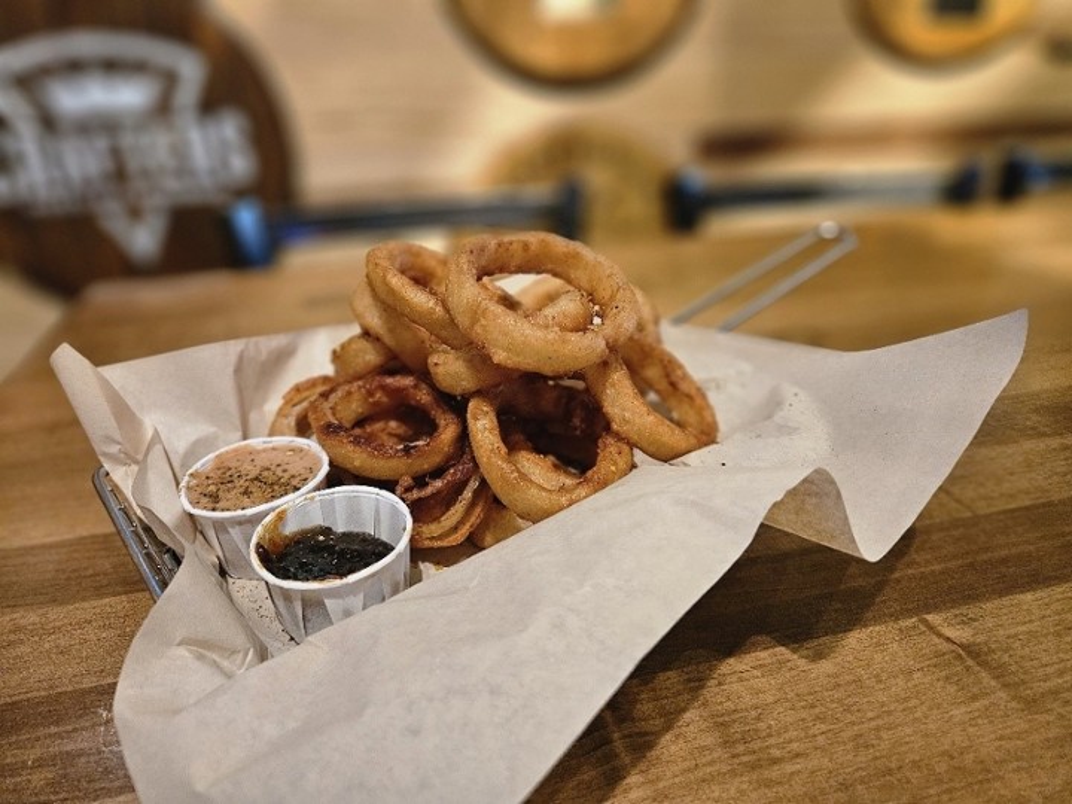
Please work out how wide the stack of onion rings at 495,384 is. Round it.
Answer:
18 centimeters.
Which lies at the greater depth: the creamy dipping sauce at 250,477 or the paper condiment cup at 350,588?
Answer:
The creamy dipping sauce.
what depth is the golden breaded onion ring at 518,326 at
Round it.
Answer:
44 centimeters.
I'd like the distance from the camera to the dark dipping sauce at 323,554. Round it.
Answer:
43 centimeters.
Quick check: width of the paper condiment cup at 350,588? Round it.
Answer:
6 centimeters.
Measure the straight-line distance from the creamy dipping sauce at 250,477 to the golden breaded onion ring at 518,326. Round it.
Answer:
14 centimeters.
